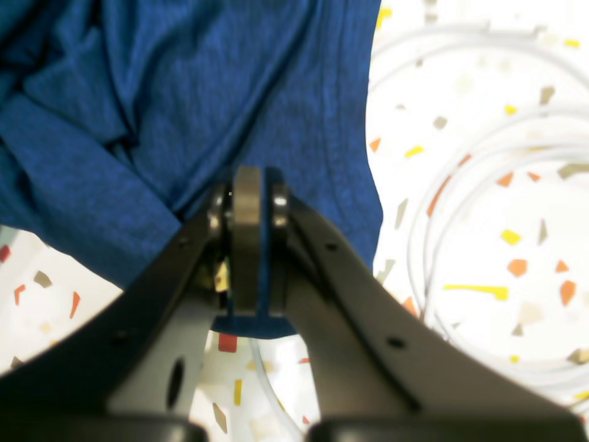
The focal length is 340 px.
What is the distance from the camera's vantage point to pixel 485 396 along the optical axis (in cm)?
4.9

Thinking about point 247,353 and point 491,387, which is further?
point 247,353

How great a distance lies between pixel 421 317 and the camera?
0.556 ft

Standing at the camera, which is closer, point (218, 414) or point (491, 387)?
point (491, 387)

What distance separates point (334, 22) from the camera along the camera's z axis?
0.15 metres

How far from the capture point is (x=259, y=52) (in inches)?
5.87

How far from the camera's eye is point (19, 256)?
0.16 m

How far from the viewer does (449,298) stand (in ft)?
0.56

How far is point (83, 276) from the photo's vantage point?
16.3cm

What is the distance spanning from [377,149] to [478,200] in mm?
53

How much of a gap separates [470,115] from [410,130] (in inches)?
1.12

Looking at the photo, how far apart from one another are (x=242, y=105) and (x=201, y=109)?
0.02m

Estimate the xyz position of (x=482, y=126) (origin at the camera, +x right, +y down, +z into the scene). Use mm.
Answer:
(88, -45, 170)

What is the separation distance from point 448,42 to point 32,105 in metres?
0.20

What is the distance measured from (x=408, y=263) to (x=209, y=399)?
0.12m

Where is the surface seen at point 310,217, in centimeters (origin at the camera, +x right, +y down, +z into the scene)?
(0.4, -0.1, 9.6)

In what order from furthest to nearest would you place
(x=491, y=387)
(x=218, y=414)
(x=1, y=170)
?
(x=218, y=414), (x=1, y=170), (x=491, y=387)

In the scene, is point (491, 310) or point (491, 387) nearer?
point (491, 387)

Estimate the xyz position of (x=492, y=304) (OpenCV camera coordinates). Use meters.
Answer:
(0.093, 0.040, 0.170)

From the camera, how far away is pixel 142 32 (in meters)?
0.14

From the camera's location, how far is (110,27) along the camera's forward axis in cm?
13.9

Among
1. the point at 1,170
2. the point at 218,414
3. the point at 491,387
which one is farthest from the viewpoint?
the point at 218,414

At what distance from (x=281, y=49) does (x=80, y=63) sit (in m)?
0.09
